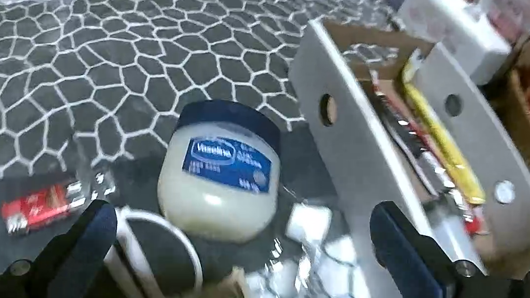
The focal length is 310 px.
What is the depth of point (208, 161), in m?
0.162
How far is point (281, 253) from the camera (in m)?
0.178
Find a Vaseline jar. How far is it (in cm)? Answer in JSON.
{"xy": [221, 168], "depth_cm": 16.1}
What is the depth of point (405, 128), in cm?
25.3
